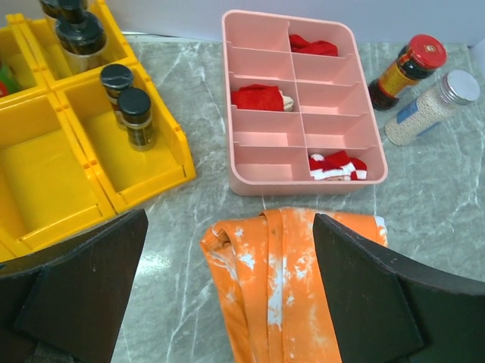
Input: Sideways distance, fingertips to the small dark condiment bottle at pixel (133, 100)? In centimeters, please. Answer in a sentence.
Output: To be in line with the small dark condiment bottle at pixel (133, 100), the fingertips should slide 13.1cm left.
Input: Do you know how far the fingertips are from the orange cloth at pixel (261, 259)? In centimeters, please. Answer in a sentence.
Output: The gap from the gripper tips to the orange cloth at pixel (261, 259) is around 25.9cm.
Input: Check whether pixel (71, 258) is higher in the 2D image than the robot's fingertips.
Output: No.
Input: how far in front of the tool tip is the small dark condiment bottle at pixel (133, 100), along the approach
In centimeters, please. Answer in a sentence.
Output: The forward distance from the fingertips along the approach axis to the small dark condiment bottle at pixel (133, 100) is 23.1cm.
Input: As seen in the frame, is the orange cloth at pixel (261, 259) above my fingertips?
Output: No.
